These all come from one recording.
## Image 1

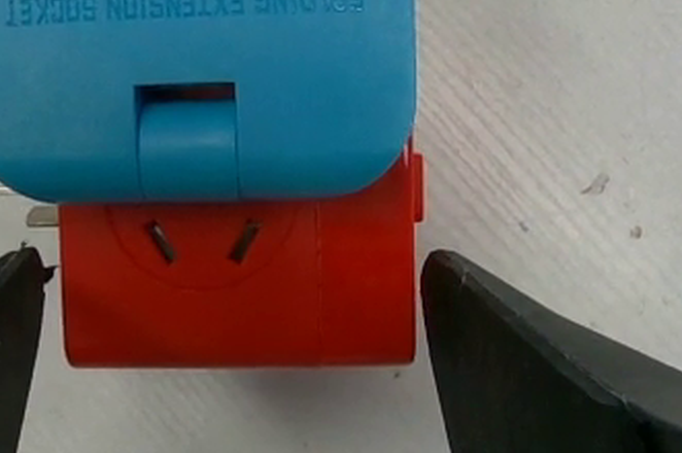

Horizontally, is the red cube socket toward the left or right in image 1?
left

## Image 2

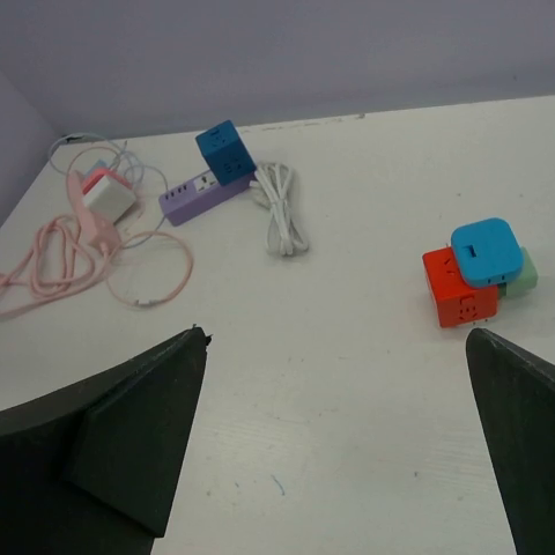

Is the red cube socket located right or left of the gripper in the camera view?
right

